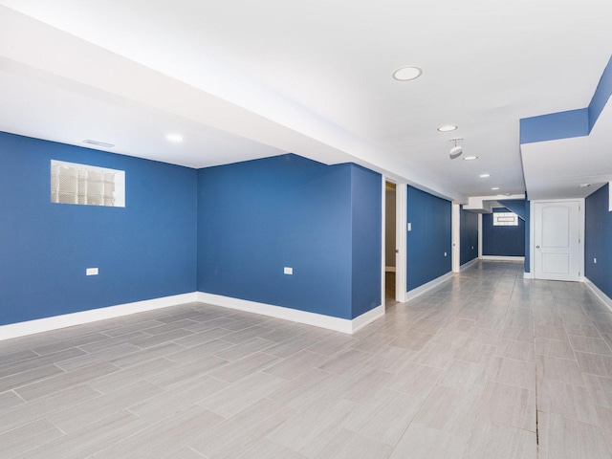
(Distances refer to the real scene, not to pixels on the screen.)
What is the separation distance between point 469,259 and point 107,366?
12748 millimetres

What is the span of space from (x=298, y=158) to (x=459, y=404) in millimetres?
3441

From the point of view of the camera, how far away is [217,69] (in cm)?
220

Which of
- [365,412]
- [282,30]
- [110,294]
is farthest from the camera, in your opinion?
[110,294]

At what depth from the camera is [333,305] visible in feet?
14.3

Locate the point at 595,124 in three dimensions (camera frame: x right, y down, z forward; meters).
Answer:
(2.27, -0.82, 2.62)

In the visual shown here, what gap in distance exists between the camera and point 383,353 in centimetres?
352

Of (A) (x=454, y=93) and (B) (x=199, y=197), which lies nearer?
(A) (x=454, y=93)

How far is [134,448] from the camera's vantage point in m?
1.96

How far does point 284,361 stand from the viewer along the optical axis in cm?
326

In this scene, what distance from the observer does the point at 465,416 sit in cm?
231

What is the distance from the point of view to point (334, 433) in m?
2.12

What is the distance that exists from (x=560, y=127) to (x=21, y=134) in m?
5.72

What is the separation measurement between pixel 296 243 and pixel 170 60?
310cm

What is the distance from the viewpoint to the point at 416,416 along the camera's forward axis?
231 cm

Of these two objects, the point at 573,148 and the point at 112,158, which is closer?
the point at 573,148

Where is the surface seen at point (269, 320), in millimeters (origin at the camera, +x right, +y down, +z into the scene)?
(-521, 1292, 4723)

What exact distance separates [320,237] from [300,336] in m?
1.29

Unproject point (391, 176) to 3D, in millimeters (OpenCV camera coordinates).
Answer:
(1349, -836, 5262)

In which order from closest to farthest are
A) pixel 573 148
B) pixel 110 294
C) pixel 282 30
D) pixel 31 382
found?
pixel 282 30
pixel 31 382
pixel 573 148
pixel 110 294

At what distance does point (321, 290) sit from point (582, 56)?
11.2ft

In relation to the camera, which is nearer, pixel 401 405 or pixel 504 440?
pixel 504 440

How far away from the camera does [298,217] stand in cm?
471
